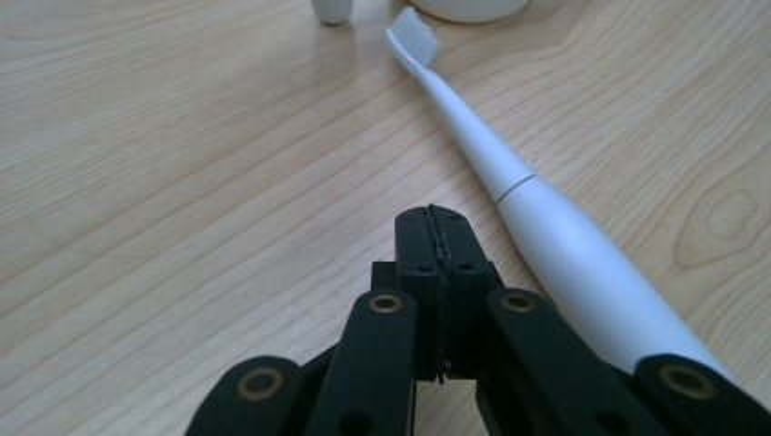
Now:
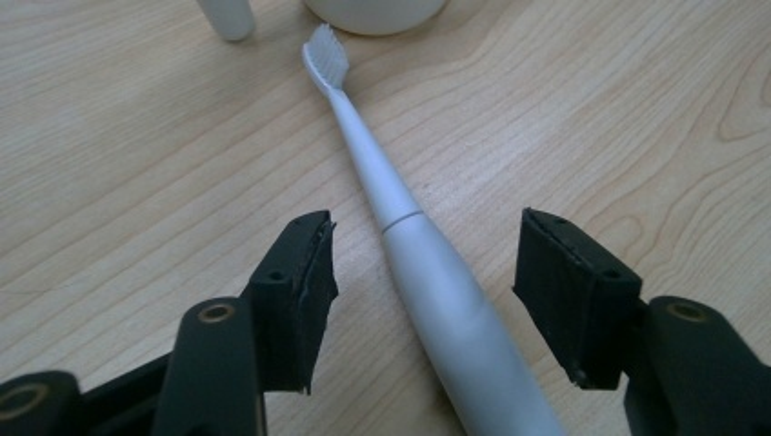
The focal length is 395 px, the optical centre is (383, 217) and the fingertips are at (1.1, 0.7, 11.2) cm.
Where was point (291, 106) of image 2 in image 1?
[393, 83]
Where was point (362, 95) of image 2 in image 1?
[461, 75]
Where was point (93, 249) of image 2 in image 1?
[200, 216]
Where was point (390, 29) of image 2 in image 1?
[483, 17]
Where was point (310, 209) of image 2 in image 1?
[421, 180]
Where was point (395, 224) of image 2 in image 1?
[513, 189]
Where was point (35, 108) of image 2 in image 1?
[138, 82]
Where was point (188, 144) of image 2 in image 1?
[291, 117]
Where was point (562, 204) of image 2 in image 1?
[671, 179]
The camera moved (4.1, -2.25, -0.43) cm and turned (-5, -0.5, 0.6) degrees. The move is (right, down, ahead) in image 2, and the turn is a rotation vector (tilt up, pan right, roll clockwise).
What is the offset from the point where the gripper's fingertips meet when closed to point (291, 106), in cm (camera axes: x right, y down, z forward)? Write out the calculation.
Match in image 1: (393, 83)
Lens distortion: small
Corrected for the turn = (393, 83) rotated by (5, 0.5, -0.6) degrees = (395, 43)
Disparity in x = 395 - 291 = 104 px
Pixels from centre = 395 - 383 = 12 px
Depth = (focal length * move right - pixels from centre * move ahead) / disparity = (395 * 4.1 - 12 * (-0.43)) / 104 = (1619.5 - (-5.16)) / 104 = 1624.66 / 104 = 15.6 cm
Right of the camera = (x - centre x) * depth / focal length = (291 - 383) * 15.6 / 395 = -3.6 cm
Down from the camera = (y - centre y) * depth / focal length = (106 - 217) * 15.6 / 395 = -4.4 cm
Offset = (right, down, depth) - fingertips = (-3.6, -4.4, 15.6) - (1.1, 0.7, 11.2) = (-4.7, -5.1, 4.4) cm
Between the fingers? no
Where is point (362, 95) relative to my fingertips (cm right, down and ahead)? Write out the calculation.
Match in image 1: (461, 75)
Lens distortion: small
Corrected for the turn = (461, 75) rotated by (5, 0.5, -0.6) degrees = (466, 34)
Disparity in x = 466 - 362 = 104 px
Pixels from centre = 466 - 383 = 83 px
Depth = (focal length * move right - pixels from centre * move ahead) / disparity = (395 * 4.1 - 83 * (-0.43)) / 104 = (1619.5 - (-35.69)) / 104 = 1655.19 / 104 = 15.9 cm
Right of the camera = (x - centre x) * depth / focal length = (362 - 383) * 15.9 / 395 = -0.8 cm
Down from the camera = (y - centre y) * depth / focal length = (95 - 217) * 15.9 / 395 = -4.9 cm
Offset = (right, down, depth) - fingertips = (-0.8, -4.9, 15.9) - (1.1, 0.7, 11.2) = (-1.9, -5.6, 4.7) cm
Between the fingers? no
